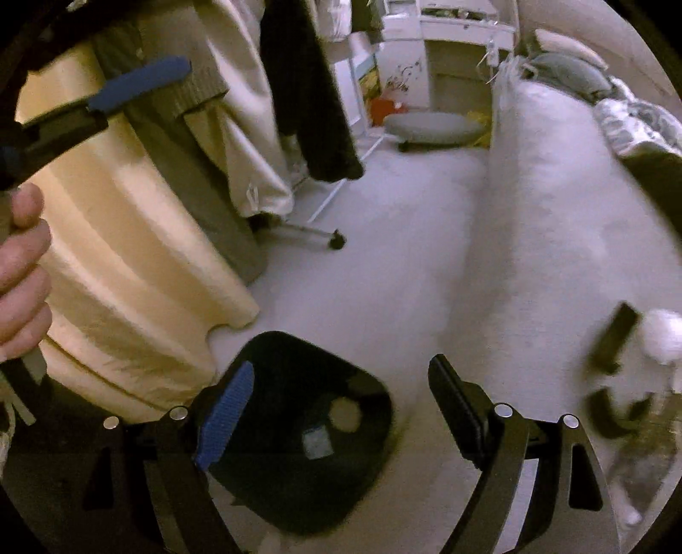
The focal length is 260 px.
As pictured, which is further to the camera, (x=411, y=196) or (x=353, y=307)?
(x=411, y=196)

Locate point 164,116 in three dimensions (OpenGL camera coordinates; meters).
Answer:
(-0.352, 0.342, -0.350)

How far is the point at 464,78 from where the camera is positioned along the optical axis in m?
1.02

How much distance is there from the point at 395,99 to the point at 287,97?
1209 mm

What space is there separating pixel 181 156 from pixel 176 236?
0.17m

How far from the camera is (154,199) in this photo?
0.38m

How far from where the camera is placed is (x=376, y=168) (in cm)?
100.7

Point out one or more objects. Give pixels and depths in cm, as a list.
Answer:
- black floor bin (299, 430): 46.2 cm

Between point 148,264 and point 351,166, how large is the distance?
46.8cm

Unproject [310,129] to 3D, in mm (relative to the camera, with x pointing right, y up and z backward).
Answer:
(-56, 297, -428)

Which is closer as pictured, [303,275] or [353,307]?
[353,307]

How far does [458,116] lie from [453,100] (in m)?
0.26

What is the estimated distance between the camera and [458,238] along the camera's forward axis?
715 mm

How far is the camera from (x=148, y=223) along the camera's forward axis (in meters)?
0.38

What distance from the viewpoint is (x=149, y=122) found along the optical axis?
33.5 cm

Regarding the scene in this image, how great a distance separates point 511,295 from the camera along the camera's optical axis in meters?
0.17

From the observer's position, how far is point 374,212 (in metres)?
0.85

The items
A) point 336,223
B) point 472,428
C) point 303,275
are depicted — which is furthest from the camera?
point 336,223
